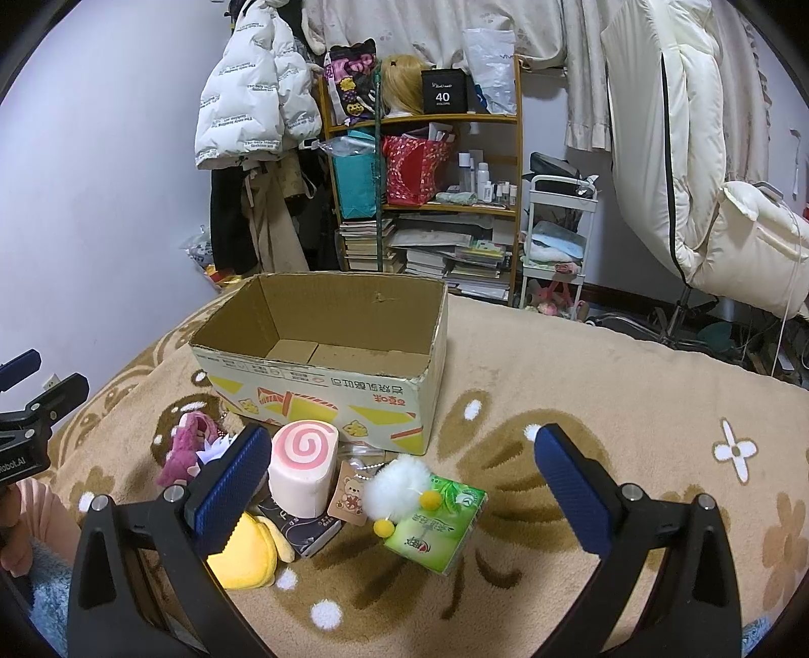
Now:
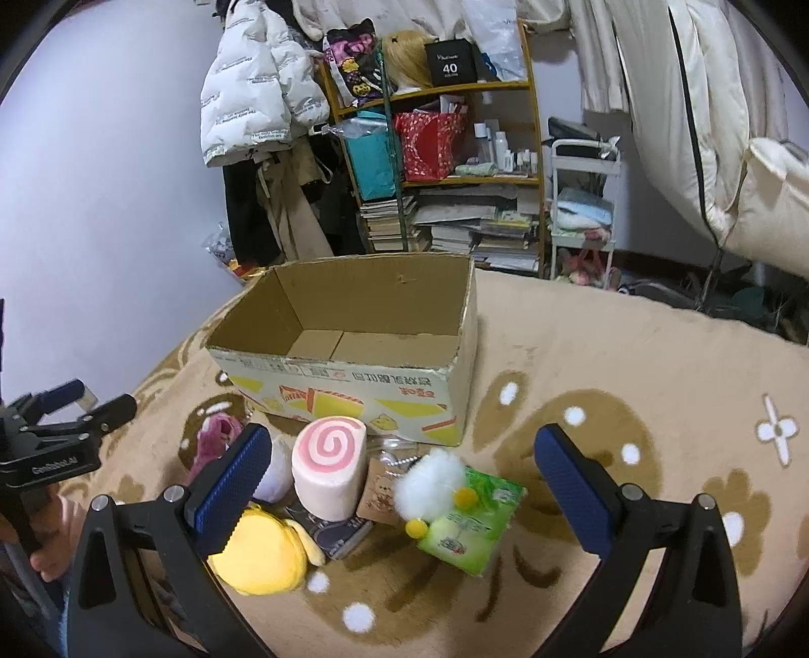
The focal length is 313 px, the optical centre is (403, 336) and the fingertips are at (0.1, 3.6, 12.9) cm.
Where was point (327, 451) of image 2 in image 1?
[302, 450]
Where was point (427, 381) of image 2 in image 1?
[399, 389]
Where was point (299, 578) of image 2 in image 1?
[268, 574]
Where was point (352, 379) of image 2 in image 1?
[329, 385]
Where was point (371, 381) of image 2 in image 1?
[348, 387]
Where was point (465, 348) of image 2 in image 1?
[434, 364]
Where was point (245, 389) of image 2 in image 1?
[222, 390]
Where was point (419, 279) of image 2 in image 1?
[396, 298]
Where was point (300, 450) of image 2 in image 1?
[277, 448]
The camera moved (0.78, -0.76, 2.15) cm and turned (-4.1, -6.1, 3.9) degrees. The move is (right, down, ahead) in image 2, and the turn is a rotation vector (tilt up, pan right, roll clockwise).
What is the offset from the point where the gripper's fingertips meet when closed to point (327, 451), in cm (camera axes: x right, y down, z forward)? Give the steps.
Same point in image 1: (302, 450)
Lens distortion: too large to triangulate
Depth ≈ 21.6 cm
Right of the camera ≈ -5.6 cm
Down from the camera ≈ 8.5 cm
From the fingertips = (right, down, depth) − fingertips = (-5.6, 8.5, 21.6) − (0.1, 3.6, 12.9) = (-5.7, 4.9, 8.7) cm
If I closed now, would that point be between the fingertips? no
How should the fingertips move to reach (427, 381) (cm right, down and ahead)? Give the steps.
Same point in image 1: (399, 389)
Lens distortion: too large to triangulate
Depth ≈ 20.5 cm
Right of the camera = (x − centre x) × depth / focal length = (427 − 403) × 20.5 / 313 = 1.6 cm
Down from the camera = (y − centre y) × depth / focal length = (381 − 336) × 20.5 / 313 = 2.9 cm
From the fingertips = (right, down, depth) − fingertips = (1.6, 2.9, 20.5) − (0.1, 3.6, 12.9) = (1.5, -0.7, 7.6) cm
If I closed now, would that point be between the fingertips? no
